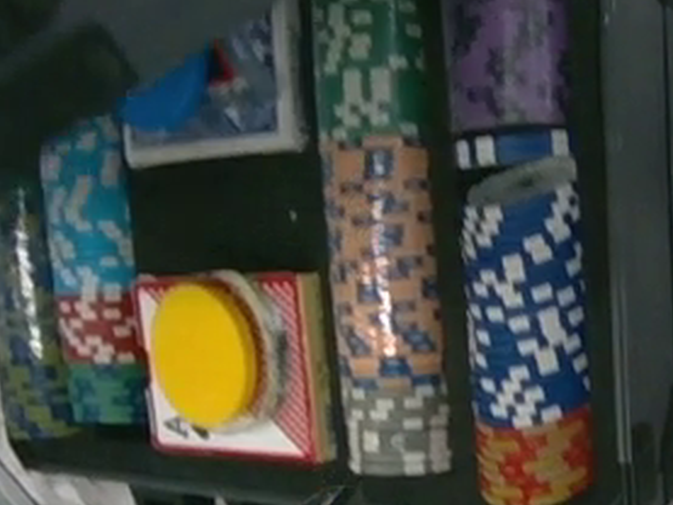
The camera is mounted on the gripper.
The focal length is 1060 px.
<question>How much farther from the viewer is the surface at 61,159 than the case at pixel 640,151, in centimetres? Number only.</question>
<answer>15.0</answer>
<question>How much farther from the viewer is the surface at 54,248 than the surface at 533,231, in centimetres? Number only.</question>
<answer>15.8</answer>
<question>How much farther from the viewer is the surface at 83,460 than the surface at 348,285, in centimetres? Number only.</question>
<answer>13.6</answer>
